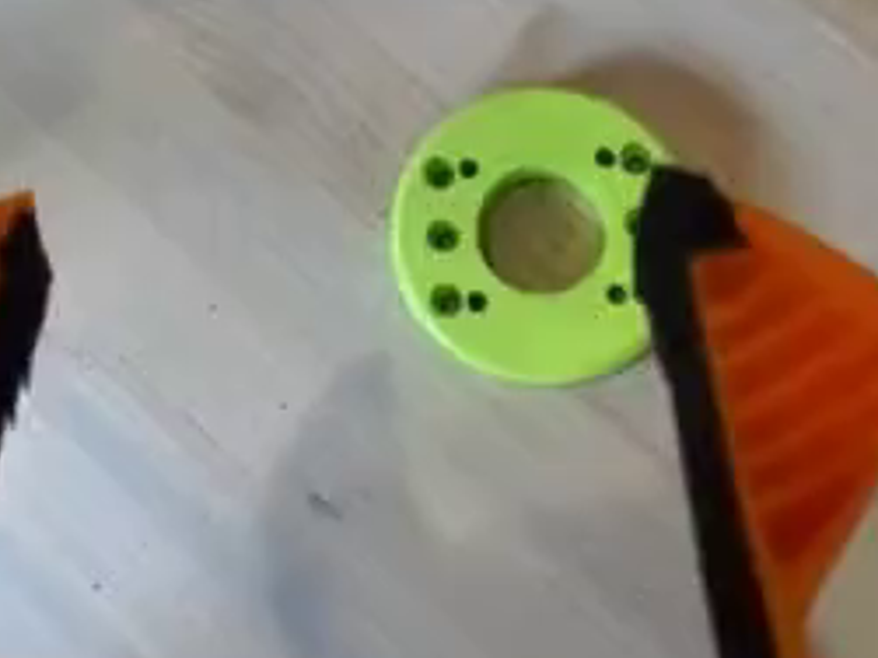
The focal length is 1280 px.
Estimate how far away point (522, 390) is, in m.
0.390
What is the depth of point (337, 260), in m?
0.410
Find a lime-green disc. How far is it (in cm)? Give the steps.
Position in the image: (533, 337)
Endpoints: (511, 378), (538, 89)
Apparent span = √((538 − 511)² + (378 − 89)²) = 290 px
Physical span ≈ 8.8 cm
Distance from the camera = focal length × physical span / apparent span = 1280 × 8.8 / 290 = 38.8 cm
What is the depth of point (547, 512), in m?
0.381
